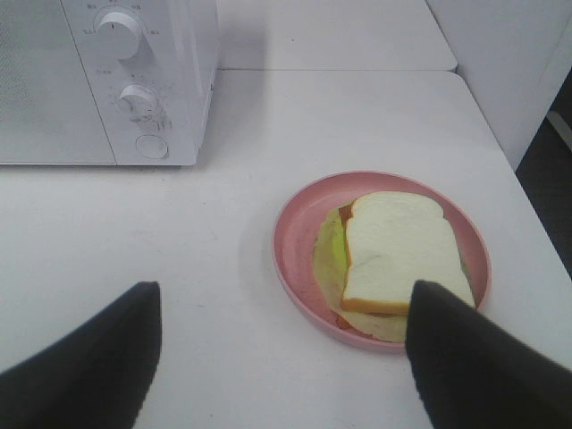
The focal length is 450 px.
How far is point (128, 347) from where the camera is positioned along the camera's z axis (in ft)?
0.311

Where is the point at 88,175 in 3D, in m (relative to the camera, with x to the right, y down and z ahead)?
(-0.238, -0.027, 0.543)

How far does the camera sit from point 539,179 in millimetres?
1582

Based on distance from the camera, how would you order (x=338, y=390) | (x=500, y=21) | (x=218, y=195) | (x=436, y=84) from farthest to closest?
(x=436, y=84), (x=500, y=21), (x=218, y=195), (x=338, y=390)

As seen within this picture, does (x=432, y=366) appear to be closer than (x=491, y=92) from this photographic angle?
Yes

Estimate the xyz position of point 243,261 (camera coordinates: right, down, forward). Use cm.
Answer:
(-4.3, 6.5, 45.7)

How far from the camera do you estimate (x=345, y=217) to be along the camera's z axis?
444 mm

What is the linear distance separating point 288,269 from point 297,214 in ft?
0.217

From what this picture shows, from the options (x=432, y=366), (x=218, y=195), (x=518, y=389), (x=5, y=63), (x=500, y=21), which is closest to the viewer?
(x=518, y=389)

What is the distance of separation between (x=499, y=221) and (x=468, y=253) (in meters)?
0.080

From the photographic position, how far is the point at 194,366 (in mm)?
383

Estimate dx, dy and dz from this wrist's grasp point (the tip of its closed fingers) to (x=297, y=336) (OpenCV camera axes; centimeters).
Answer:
(1.0, 9.3, 28.1)

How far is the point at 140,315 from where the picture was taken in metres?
0.101

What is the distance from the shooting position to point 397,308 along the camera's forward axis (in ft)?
1.227

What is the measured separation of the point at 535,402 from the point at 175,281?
0.404 meters

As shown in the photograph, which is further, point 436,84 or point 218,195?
point 436,84

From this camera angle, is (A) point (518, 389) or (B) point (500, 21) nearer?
(A) point (518, 389)

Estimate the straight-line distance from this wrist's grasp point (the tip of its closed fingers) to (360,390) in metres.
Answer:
0.287

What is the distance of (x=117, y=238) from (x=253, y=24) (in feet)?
1.675

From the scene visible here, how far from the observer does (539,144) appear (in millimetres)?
1713

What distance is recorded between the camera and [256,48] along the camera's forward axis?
0.762m

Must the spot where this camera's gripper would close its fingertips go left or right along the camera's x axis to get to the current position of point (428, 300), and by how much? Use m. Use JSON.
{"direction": "right", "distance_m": 0.033}

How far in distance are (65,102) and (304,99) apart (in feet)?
1.066

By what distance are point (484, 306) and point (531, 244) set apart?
10.5 cm

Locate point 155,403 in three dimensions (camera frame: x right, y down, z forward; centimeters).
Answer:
(-10.5, 16.6, 36.3)

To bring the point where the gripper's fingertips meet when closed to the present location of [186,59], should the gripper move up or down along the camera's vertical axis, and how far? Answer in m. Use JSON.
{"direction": "up", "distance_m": 0.174}

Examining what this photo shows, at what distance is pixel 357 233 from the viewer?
418 millimetres
